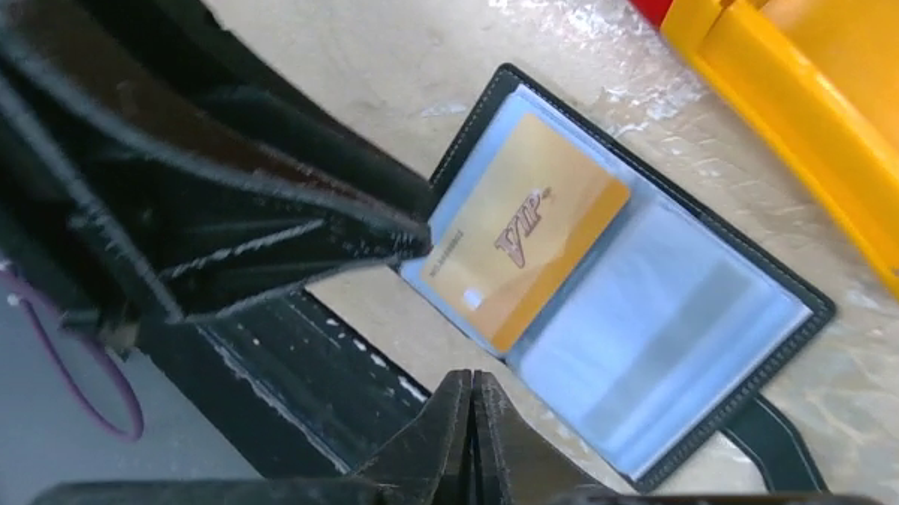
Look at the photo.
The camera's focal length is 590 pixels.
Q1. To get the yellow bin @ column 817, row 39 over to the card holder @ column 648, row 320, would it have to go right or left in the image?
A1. left

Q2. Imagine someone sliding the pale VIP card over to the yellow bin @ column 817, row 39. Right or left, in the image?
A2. right

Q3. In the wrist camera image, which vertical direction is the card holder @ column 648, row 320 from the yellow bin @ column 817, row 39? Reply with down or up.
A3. down

